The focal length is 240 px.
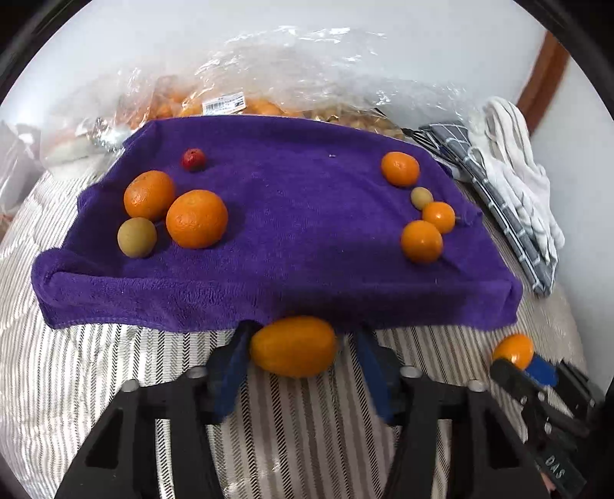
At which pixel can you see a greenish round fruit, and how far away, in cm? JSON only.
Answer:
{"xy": [136, 236], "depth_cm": 11.6}

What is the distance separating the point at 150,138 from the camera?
0.172 metres

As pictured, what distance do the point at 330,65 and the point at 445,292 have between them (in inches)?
12.89

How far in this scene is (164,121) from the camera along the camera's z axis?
0.185m

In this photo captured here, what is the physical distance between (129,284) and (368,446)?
14.7 cm

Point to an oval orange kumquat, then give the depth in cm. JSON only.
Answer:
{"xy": [294, 346], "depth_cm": 9.9}

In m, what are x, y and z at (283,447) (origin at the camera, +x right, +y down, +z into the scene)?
(-0.010, 0.091, 0.091)

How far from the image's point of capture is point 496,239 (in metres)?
0.237

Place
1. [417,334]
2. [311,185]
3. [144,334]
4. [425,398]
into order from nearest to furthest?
1. [425,398]
2. [144,334]
3. [417,334]
4. [311,185]

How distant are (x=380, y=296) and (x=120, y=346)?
14.9 centimetres

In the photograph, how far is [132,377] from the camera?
93mm

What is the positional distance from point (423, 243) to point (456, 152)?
0.756 ft

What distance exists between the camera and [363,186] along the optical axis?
0.216m

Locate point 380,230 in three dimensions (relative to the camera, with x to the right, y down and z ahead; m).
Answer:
(0.063, -0.028, 0.184)

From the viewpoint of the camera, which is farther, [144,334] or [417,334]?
[417,334]

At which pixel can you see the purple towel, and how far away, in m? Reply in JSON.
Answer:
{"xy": [292, 207], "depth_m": 0.181}

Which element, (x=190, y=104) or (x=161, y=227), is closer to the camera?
(x=161, y=227)

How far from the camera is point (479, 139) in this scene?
10.72 inches

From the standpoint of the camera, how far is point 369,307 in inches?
4.55

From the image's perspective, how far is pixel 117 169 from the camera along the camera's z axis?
135 millimetres

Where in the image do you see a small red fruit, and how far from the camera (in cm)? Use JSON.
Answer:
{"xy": [193, 159], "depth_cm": 17.7}
